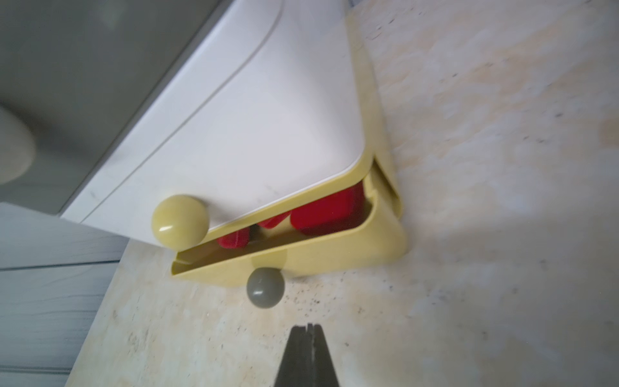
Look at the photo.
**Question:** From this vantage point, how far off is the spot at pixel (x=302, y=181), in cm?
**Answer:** 10.6 centimeters or so.

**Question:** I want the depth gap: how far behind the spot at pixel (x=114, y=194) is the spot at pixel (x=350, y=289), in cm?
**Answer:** 3.7 centimeters, approximately.

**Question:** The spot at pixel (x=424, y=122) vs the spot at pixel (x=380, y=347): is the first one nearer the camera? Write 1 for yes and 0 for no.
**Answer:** 0

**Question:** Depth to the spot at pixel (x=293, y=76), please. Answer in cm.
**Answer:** It's 6.8 centimeters away.

